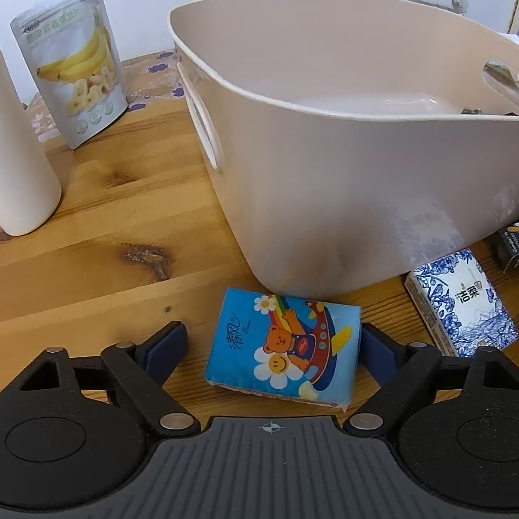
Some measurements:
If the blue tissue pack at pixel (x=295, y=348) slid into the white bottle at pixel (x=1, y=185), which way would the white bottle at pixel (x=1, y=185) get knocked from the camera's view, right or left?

left

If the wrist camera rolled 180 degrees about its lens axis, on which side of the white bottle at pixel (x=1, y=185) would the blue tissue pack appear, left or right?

left

